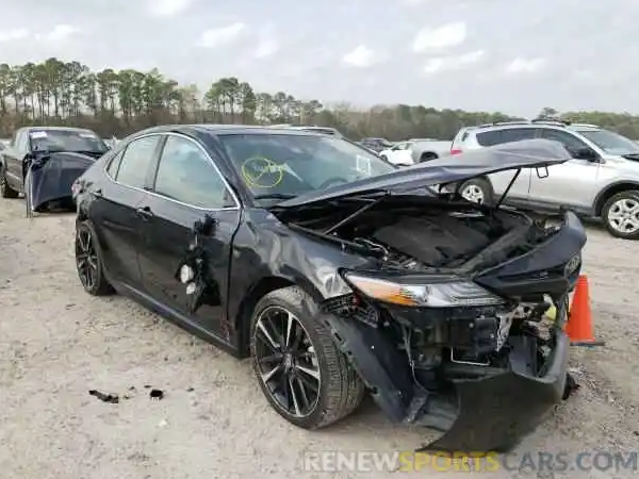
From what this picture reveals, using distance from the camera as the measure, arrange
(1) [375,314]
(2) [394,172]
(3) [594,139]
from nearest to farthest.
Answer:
(1) [375,314] → (2) [394,172] → (3) [594,139]

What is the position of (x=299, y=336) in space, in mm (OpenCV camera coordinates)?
(-102, 502, 2874)

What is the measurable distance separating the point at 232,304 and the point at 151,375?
838 millimetres

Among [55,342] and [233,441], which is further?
[55,342]

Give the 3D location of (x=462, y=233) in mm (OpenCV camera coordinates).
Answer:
(811, -33, 3160)

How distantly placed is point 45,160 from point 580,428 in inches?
357

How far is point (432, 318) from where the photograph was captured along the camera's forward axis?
2.37 metres

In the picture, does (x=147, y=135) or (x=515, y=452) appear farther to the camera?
(x=147, y=135)

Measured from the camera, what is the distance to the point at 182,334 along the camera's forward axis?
166 inches

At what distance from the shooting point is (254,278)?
3.04 metres

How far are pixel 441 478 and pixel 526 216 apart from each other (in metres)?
1.92

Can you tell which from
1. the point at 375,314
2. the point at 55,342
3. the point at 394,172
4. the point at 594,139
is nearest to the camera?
the point at 375,314

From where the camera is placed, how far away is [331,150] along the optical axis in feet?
13.6

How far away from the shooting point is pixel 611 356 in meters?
3.91

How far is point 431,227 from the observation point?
3186mm

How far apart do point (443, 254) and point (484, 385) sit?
30.0 inches

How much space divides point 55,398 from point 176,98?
175 feet

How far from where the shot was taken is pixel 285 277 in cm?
285

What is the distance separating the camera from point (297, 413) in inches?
115

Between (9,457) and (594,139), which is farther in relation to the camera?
(594,139)

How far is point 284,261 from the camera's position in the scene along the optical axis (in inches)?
113

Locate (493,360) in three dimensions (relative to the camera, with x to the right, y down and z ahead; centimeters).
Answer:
(76, 53, 245)

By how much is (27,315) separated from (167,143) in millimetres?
1911
